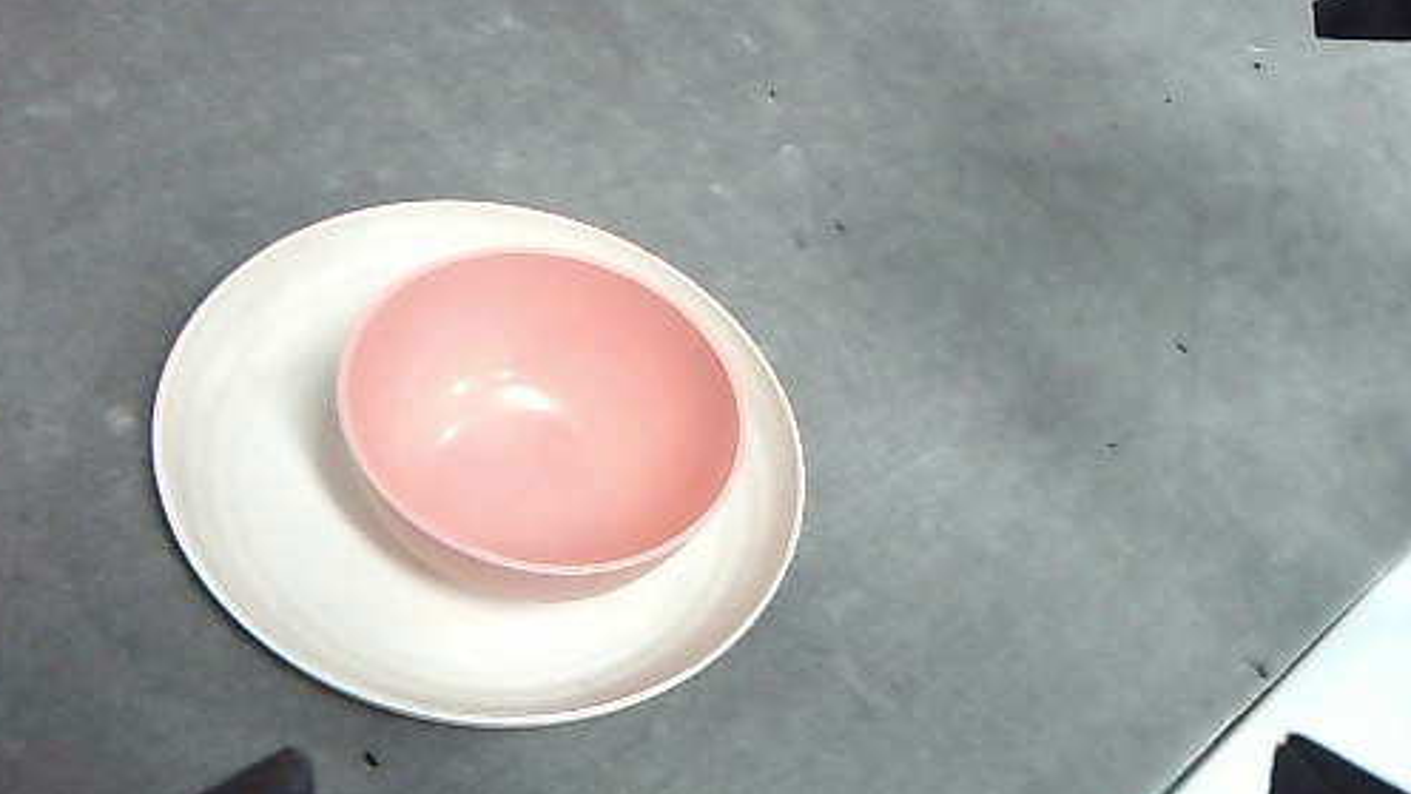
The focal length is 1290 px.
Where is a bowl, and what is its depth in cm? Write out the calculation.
Location: (539, 416)
Edges: (339, 415), (738, 415)
Size in pixels = 738 − 339 = 399 px
Physical size ≈ 12.5 cm
Distance = focal length × physical size / size in pixels = 1290 × 12.5 / 399 = 40.4 cm
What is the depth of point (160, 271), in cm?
44.0
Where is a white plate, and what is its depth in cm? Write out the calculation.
Location: (274, 525)
Edges: (155, 463), (800, 463)
Size in pixels = 800 − 155 = 645 px
Physical size ≈ 20.8 cm
Distance = focal length × physical size / size in pixels = 1290 × 20.8 / 645 = 41.6 cm
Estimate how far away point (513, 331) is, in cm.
44.1
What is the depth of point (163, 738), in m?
0.35
